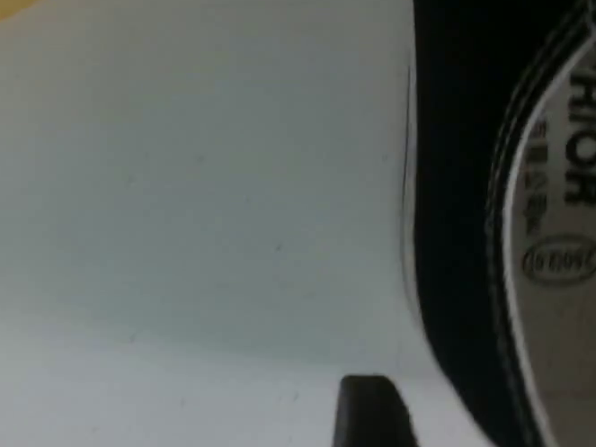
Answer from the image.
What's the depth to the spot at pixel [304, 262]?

Maybe 8.1 inches.

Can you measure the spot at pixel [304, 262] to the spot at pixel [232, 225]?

Approximately 0.8 inches.

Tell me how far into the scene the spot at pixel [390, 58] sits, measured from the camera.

Roughly 7.8 inches.

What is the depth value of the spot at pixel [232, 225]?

Close to 8.1 inches.

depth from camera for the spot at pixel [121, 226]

Somewhere near 8.1 inches.

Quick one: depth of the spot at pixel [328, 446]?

That's 8.5 inches.

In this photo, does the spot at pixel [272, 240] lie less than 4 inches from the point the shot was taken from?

No.

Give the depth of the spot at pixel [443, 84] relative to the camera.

Around 7.7 inches.

